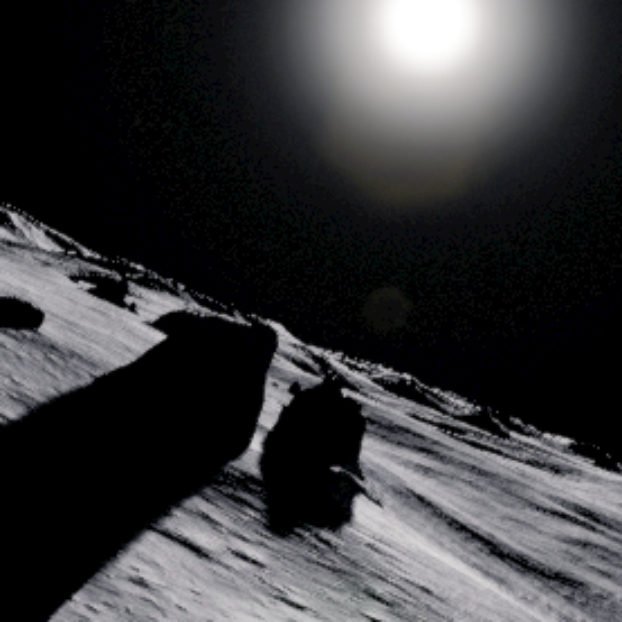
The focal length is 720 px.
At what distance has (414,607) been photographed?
23.0 m

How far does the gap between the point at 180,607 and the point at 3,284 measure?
157 feet

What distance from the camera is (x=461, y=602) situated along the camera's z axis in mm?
26924

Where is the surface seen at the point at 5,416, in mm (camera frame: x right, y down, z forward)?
(-9677, 3609, 23938)

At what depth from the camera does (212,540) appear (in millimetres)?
21571

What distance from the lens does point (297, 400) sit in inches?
1908

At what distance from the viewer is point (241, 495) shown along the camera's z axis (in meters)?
27.9

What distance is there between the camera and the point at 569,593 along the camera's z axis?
6989 centimetres

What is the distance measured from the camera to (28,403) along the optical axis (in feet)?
87.2

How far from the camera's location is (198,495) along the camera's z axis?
25.5 metres

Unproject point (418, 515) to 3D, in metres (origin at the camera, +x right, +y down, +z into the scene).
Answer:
(10.31, 19.47, 64.79)

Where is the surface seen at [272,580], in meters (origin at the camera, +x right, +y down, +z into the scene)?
(-1.02, 7.87, 20.13)

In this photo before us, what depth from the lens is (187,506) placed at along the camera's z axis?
77.6ft
